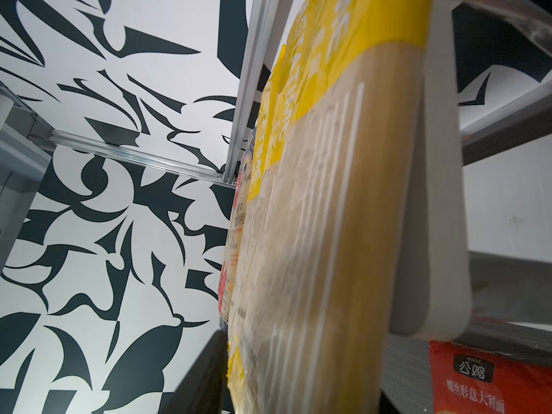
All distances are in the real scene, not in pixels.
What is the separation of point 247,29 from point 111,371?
33.78 inches

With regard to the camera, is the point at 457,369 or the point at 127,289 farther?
the point at 127,289

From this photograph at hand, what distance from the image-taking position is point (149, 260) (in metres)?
0.75

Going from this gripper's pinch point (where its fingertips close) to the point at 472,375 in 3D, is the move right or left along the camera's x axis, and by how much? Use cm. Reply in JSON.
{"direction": "right", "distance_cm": 25.8}

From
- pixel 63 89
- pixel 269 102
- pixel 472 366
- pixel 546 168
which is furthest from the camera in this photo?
pixel 63 89

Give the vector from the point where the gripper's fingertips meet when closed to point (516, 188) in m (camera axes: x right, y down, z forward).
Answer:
(0.290, -0.072, 0.179)

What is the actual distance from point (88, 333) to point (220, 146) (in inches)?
24.33

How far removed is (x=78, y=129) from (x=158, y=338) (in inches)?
24.64

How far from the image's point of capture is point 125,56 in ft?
1.38

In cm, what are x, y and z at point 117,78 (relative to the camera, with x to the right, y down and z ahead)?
(-31.6, -23.9, 47.7)

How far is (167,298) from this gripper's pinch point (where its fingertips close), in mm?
763

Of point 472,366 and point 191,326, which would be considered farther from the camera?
point 191,326

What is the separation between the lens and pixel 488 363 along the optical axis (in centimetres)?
29.2

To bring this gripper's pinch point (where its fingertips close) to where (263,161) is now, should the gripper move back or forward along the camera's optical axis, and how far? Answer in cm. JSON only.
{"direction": "forward", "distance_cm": 11.2}

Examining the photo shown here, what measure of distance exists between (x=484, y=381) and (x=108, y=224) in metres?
0.92

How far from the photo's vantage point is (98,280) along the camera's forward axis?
27.55 inches

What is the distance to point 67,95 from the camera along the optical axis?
55.4 cm

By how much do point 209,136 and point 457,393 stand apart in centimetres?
67.7

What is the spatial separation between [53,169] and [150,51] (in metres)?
0.58

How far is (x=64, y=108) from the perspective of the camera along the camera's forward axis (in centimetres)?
60.9

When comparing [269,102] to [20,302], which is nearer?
[269,102]

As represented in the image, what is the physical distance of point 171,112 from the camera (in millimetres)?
554

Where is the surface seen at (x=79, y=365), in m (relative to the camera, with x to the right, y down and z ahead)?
(-0.536, 0.405, 0.648)

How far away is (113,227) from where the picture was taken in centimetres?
74.0

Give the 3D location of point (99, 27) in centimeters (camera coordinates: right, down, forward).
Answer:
(-27.7, -26.3, 37.6)

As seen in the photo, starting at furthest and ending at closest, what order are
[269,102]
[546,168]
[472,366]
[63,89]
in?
1. [63,89]
2. [472,366]
3. [546,168]
4. [269,102]

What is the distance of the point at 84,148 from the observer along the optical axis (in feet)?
2.48
